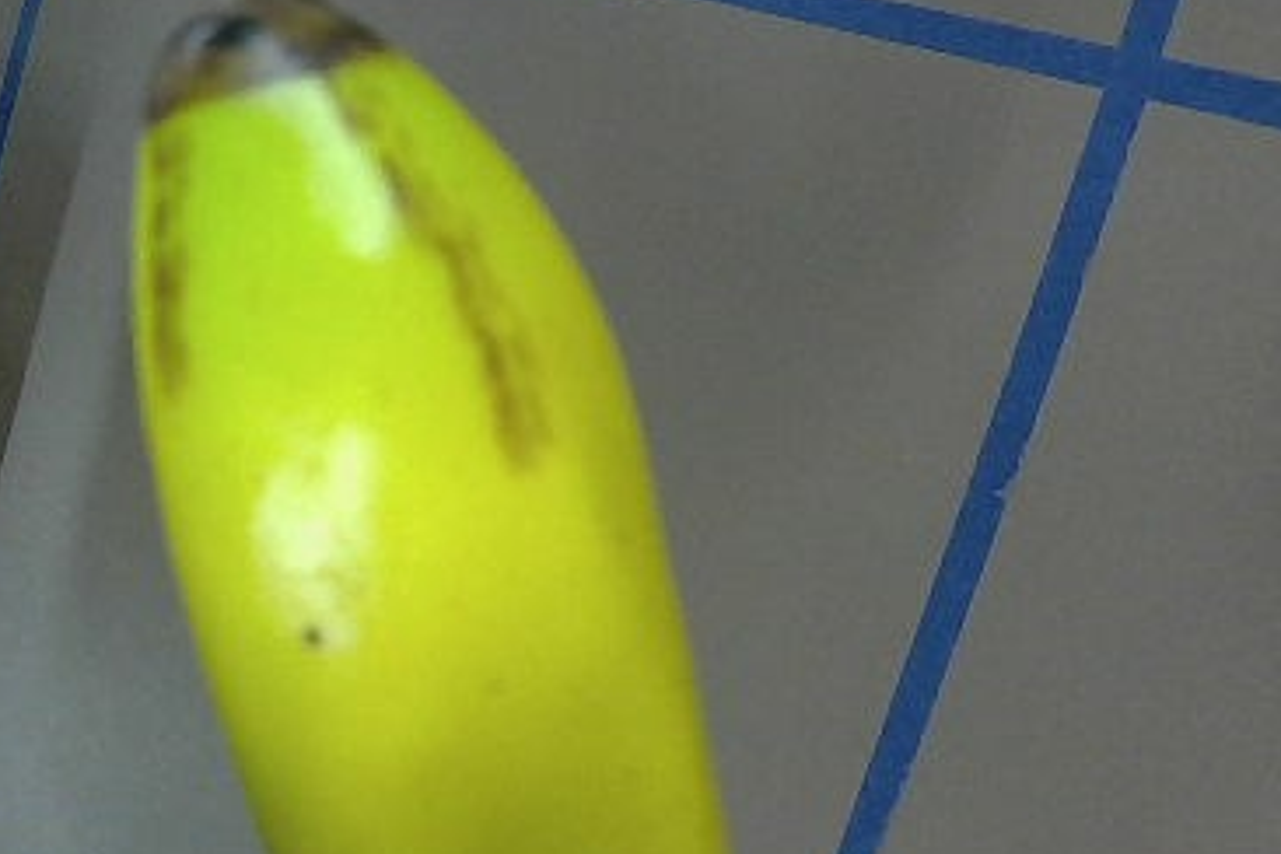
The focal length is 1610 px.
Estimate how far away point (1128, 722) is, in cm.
37.3
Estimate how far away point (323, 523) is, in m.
0.116
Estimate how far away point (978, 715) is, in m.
0.394
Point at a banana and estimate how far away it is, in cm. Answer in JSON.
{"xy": [386, 393], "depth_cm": 11.6}
